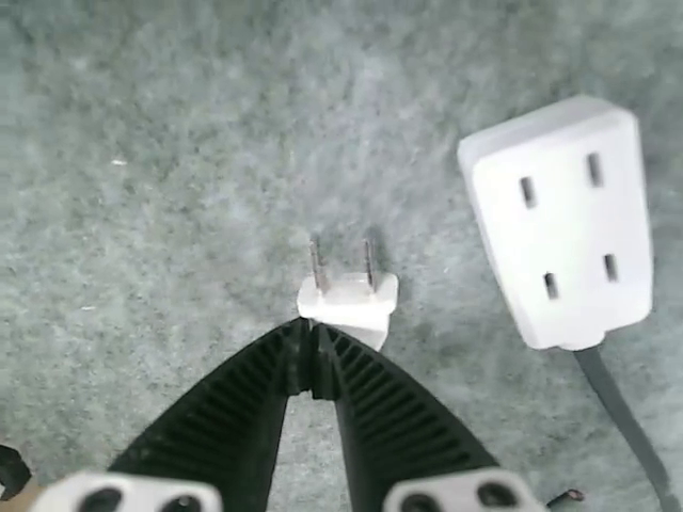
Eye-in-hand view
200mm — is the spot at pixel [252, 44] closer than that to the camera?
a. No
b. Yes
b.
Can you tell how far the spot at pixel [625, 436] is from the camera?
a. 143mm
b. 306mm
a.
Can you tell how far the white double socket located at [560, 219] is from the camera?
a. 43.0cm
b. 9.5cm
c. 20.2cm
b.
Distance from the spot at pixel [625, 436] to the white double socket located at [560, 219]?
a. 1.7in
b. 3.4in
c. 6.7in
b.
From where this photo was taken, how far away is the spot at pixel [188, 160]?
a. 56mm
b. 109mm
b.
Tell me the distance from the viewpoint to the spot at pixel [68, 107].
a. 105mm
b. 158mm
a.
